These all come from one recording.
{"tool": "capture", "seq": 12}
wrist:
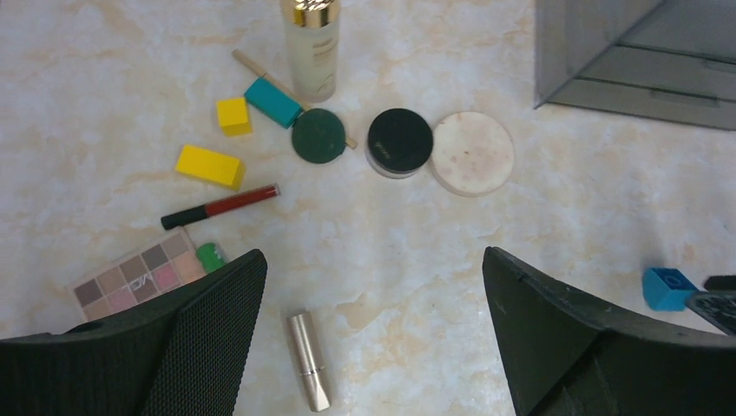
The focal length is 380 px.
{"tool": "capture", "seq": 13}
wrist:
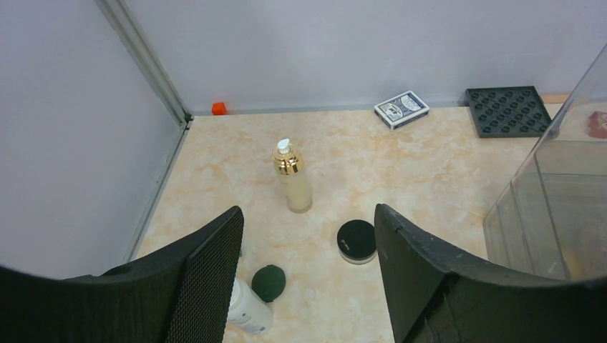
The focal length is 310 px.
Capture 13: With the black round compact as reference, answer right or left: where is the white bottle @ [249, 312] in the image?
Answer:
Left
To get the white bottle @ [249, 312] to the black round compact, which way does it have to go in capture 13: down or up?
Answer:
Up
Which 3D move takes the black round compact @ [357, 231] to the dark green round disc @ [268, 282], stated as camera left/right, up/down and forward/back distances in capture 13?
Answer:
Left: 13.2 cm, then down: 7.4 cm, then back: 0.9 cm
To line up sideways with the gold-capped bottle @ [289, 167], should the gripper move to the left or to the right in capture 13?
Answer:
Left
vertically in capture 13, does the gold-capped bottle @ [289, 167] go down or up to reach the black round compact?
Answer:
Down
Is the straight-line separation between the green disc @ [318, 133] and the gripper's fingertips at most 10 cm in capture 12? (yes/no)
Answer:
No
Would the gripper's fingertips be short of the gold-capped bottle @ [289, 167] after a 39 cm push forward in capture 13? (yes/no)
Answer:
No
